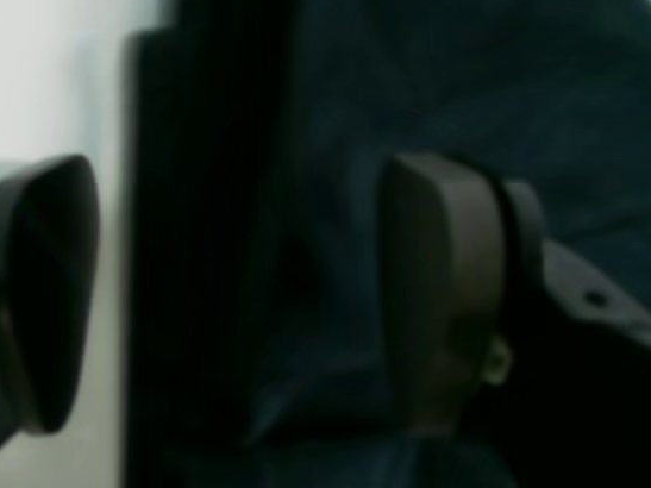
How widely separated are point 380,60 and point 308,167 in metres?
0.03

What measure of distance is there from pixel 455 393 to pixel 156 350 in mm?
52

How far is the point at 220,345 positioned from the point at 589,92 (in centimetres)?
9.8

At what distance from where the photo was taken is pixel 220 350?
115mm

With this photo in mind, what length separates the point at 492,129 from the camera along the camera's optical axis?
0.462 ft

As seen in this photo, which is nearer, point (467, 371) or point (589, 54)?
point (467, 371)

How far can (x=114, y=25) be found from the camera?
0.397 feet

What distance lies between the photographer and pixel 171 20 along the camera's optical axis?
121 millimetres

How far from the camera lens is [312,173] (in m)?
0.12

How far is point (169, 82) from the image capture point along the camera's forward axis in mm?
116

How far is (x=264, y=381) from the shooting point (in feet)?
0.39

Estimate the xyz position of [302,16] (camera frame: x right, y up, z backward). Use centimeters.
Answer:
(-0.4, 4.1, -11.7)

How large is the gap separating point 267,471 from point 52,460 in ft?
0.13

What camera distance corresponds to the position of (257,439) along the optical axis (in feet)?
0.39

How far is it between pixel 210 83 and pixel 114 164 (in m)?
0.02

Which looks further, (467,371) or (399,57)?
(399,57)

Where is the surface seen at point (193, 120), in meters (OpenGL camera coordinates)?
(-0.024, 0.022, -0.113)

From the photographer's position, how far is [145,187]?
0.11m

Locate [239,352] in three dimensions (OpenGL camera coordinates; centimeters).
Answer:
(-1.6, -2.0, -11.6)

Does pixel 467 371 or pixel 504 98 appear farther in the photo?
pixel 504 98

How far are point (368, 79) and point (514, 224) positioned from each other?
0.173 feet
